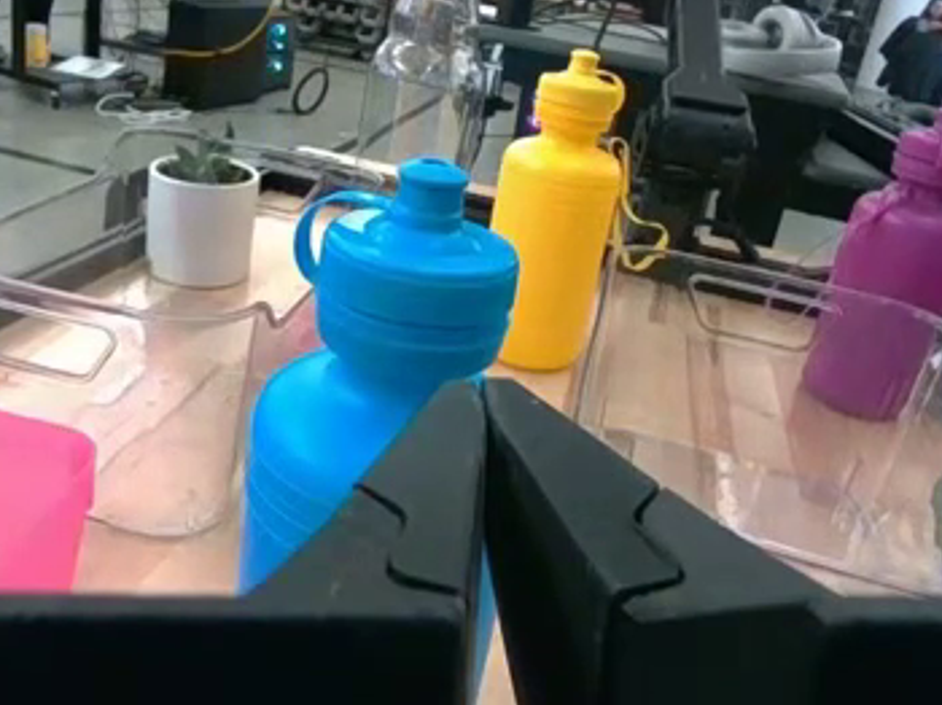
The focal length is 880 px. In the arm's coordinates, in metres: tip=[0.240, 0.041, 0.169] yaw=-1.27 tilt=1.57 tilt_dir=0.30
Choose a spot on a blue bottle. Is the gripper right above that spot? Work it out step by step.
Blue bottle: pixel (375, 399)
Where the gripper would land: below the picture
Gap right in the picture ≈ -0.011 m
Gap up in the picture ≈ 0.076 m
Picture right, in the arm's axes = (cos(yaw), sin(yaw)) = (cos(-1.27), sin(-1.27)) = (0.296, -0.955)
Picture up, in the arm's axes = (-sin(yaw), cos(yaw)) = (0.955, 0.296)
Move = gap right × picture right + gap up × picture up = -0.011 × (0.296, -0.955) + 0.076 × (0.955, 0.296) = (0.069, 0.033) m
Target = tip + move = (0.240, 0.041) + (0.069, 0.033) = (0.309, 0.074) m
Length of the move = √(0.069² + 0.033²) = 0.076 m
Lined up (within 0.02 m)? 0.076 ≥ 0.02, so no
